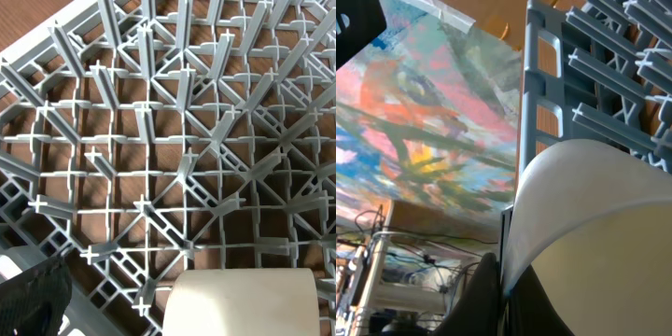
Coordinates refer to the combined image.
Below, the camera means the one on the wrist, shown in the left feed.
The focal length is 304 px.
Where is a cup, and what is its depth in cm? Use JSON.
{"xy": [242, 300], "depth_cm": 17.0}
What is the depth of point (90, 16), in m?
0.343
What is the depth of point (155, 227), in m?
0.304
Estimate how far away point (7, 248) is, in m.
0.255
